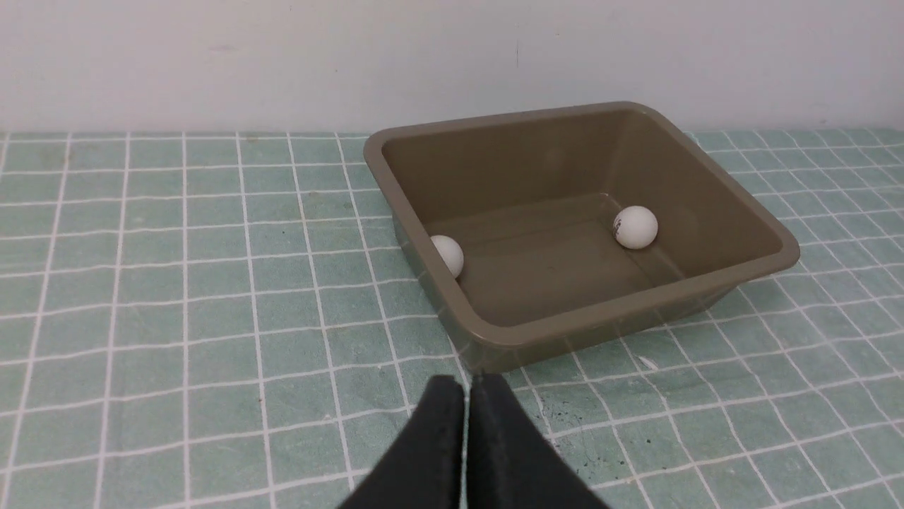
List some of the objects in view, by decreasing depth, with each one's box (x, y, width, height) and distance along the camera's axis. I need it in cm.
1. brown plastic bin: [364, 103, 435, 269], 60.6 cm
2. white ball: [613, 206, 45, 44], 59.4 cm
3. white ball: [431, 235, 33, 43], 52.0 cm

